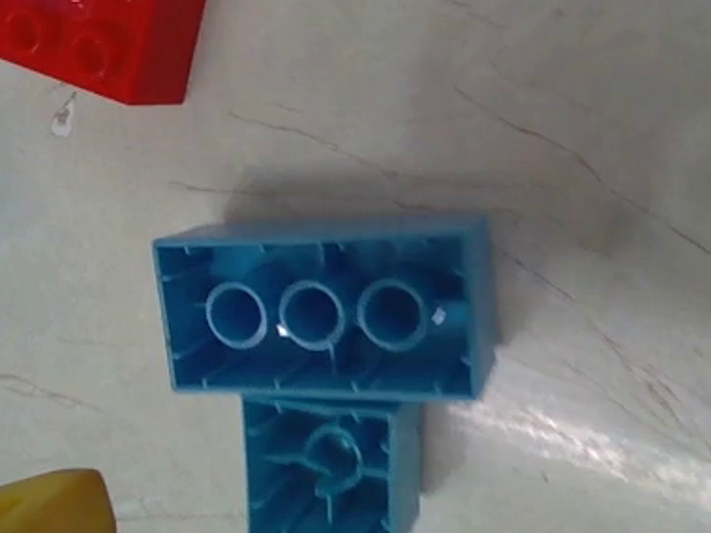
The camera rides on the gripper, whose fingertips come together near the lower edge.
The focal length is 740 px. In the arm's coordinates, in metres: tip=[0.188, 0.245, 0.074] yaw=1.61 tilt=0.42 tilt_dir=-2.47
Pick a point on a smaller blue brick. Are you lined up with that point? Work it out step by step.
Smaller blue brick: at (331, 475)
Where the gripper would land: (485, 392)
Gap right in the image ≈ -0.034 m
Gap up in the image ≈ -0.023 m
Image right, in the arm's axes = (cos(yaw), sin(yaw)) = (cos(1.61), sin(1.61)) = (-0.039, 0.999)
Image up, in the arm's axes = (-sin(yaw), cos(yaw)) = (-0.999, -0.039)
Move = gap right × image right + gap up × image up = -0.034 × (-0.039, 0.999) + (-0.023) × (-0.999, -0.039) = (0.024, -0.033) m
New position = tip + move = (0.188, 0.245) + (0.024, -0.033) = (0.212, 0.212) m
Distance to move = √(0.024² + (-0.033)²) = 0.041 m
Lined up (within 0.02 m)? 0.041 ≥ 0.02, so no
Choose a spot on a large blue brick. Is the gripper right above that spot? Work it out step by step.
Large blue brick: at (325, 310)
Where the gripper would land: (485, 392)
Gap right in the image ≈ -0.033 m
Gap up in the image ≈ 0.013 m
Image right, in the arm's axes = (cos(yaw), sin(yaw)) = (cos(1.61), sin(1.61)) = (-0.039, 0.999)
Image up, in the arm's axes = (-sin(yaw), cos(yaw)) = (-0.999, -0.039)
Move = gap right × image right + gap up × image up = -0.033 × (-0.039, 0.999) + 0.013 × (-0.999, -0.039) = (-0.012, -0.033) m
New position = tip + move = (0.188, 0.245) + (-0.012, -0.033) = (0.176, 0.212) m
Distance to move = √((-0.012)² + (-0.033)²) = 0.035 m
Lined up (within 0.02 m)? 0.035 ≥ 0.02, so no
